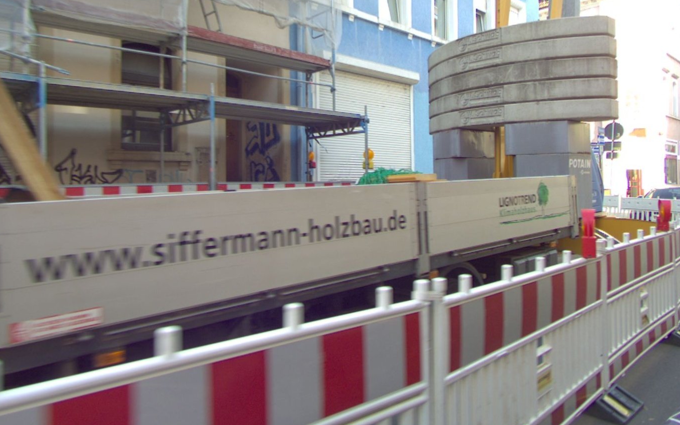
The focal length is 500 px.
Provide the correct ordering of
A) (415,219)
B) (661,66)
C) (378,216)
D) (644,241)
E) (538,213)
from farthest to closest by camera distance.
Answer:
(661,66) > (538,213) > (644,241) > (415,219) > (378,216)

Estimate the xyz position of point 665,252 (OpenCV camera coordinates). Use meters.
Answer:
(2.91, 0.32, 4.87)

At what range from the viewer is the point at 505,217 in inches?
177

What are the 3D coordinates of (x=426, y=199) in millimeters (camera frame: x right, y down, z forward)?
(607, -100, 3630)

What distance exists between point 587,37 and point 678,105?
30.0 meters

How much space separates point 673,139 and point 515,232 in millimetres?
31360

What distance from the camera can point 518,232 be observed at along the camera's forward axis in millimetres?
4602

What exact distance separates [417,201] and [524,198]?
1.67m

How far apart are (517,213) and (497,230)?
368 mm

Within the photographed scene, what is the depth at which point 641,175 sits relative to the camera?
2964 centimetres

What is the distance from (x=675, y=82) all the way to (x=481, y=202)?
33.2 metres

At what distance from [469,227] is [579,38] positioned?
4.81 m

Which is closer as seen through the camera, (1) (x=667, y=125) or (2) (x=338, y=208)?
(2) (x=338, y=208)

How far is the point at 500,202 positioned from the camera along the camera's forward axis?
14.4 feet

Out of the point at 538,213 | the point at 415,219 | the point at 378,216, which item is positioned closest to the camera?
the point at 378,216

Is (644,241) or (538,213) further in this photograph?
(538,213)

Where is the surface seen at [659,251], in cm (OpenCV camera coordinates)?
(276, 30, 469)

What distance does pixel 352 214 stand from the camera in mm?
3143

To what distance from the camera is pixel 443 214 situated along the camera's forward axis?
3.82 m

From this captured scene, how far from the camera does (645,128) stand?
2882 centimetres

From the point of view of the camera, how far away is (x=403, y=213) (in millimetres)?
3530

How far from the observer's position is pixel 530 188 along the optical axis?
15.8 ft

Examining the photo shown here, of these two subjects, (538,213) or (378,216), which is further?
(538,213)
